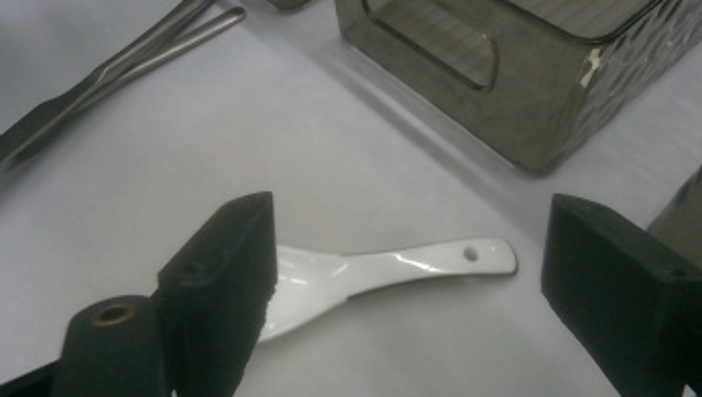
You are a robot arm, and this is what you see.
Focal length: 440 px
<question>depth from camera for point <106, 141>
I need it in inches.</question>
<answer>That's 9.5 inches.</answer>
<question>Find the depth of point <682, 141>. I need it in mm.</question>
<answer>About 199 millimetres from the camera.</answer>
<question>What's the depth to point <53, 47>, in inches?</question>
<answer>Point <53, 47> sits about 11.5 inches away.</answer>
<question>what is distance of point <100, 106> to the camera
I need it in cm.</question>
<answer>Approximately 25.8 centimetres.</answer>
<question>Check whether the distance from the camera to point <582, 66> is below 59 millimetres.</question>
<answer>No.</answer>
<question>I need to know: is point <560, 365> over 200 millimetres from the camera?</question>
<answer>No.</answer>
